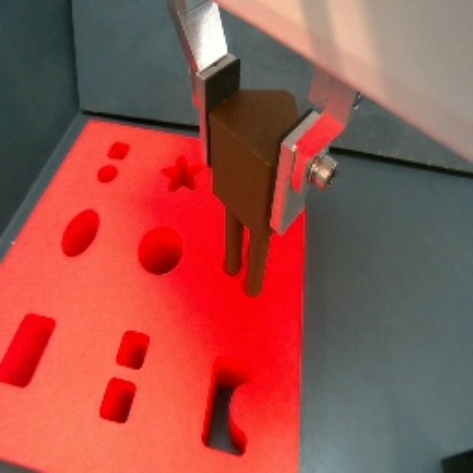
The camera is 9.4in above the tabletop.
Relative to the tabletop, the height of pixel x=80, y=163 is 1.9in.
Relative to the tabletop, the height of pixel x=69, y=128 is 0.0in.
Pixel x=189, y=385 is 1.9in above the tabletop.
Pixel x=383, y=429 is 0.0in above the tabletop.
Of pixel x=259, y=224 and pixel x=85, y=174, pixel x=259, y=224 is higher.
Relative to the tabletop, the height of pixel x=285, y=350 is 2.0in.
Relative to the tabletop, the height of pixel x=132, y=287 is 2.0in.
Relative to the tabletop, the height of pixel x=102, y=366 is 2.0in.
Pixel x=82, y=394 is 2.0in above the tabletop.
